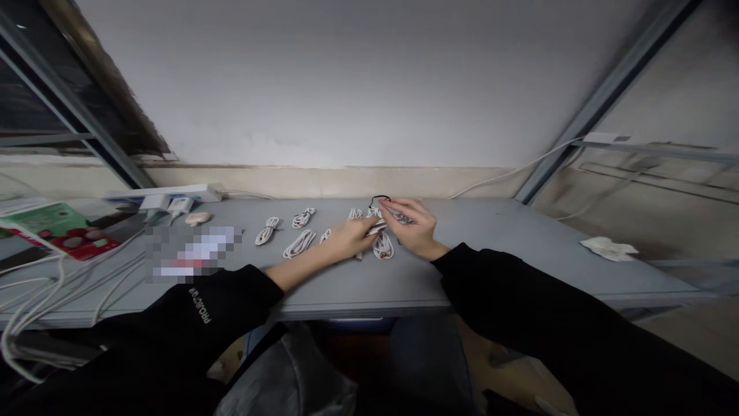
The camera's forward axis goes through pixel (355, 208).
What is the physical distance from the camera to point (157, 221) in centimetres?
42.8

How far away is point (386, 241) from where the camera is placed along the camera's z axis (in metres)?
0.374

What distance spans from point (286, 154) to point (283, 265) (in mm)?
391

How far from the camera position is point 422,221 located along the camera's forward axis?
0.254 m

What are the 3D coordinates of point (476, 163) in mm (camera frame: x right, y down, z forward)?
(359, -177, 539)

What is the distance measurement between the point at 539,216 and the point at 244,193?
34.07 inches

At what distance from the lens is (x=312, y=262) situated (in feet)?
0.843

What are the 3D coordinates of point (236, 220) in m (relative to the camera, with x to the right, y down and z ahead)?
(-0.295, 0.040, 0.454)

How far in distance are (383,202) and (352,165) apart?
280 millimetres

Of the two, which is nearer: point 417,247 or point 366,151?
point 417,247

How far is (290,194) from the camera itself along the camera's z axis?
0.556 m

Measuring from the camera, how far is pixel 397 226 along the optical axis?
0.881 feet

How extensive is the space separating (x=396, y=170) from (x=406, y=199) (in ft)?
0.952

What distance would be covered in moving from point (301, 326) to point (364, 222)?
0.407m

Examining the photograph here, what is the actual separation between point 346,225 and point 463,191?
49.1cm

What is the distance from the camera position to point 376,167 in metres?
0.517

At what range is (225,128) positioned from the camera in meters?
0.448

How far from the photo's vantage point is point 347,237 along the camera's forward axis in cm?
27.8

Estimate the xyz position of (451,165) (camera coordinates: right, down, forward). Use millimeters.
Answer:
(285, -170, 538)
